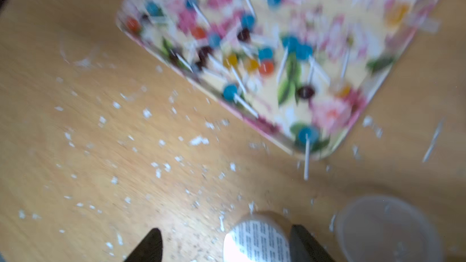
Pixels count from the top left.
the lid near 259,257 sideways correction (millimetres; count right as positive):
28
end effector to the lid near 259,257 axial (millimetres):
28
